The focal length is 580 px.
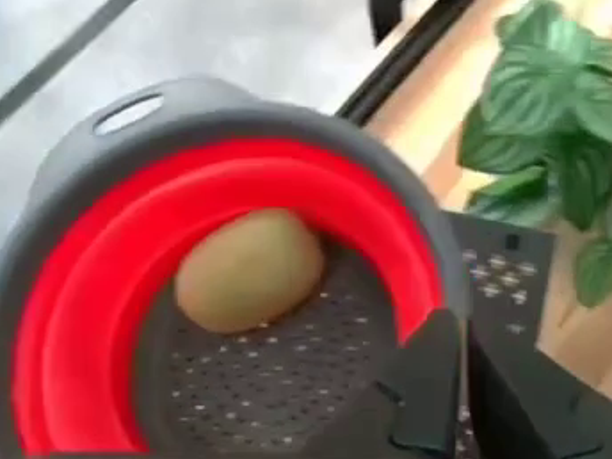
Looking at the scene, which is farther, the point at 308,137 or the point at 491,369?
the point at 308,137

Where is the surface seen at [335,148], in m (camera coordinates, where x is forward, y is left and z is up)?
(0.258, -0.014, 0.036)

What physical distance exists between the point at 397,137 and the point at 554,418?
0.447 metres

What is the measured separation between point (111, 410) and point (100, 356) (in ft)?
0.083

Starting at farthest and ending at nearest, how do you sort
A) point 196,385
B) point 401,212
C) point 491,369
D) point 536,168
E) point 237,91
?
point 536,168 > point 196,385 > point 237,91 > point 401,212 > point 491,369

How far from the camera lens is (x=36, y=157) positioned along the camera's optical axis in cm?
170.6

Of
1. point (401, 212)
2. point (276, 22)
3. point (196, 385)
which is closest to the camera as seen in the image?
point (401, 212)

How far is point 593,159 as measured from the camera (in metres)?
0.341

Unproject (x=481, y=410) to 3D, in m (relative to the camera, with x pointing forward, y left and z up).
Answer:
(0.085, -0.027, -0.028)

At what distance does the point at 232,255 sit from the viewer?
10.66 inches

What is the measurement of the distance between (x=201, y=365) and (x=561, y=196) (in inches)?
9.06

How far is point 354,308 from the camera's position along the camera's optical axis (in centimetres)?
28.8

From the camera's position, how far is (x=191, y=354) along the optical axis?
304 millimetres

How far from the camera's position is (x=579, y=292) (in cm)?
35.6

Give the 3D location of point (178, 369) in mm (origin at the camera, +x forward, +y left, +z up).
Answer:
(302, 62, -70)

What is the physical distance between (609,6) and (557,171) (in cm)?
26.6

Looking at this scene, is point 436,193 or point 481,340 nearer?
point 481,340

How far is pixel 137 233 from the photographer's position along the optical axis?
29.6 centimetres

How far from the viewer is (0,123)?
178.5cm

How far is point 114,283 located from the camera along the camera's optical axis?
29.4cm

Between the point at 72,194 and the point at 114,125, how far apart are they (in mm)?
36

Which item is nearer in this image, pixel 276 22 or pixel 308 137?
pixel 308 137

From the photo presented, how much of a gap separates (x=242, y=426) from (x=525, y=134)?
227 mm
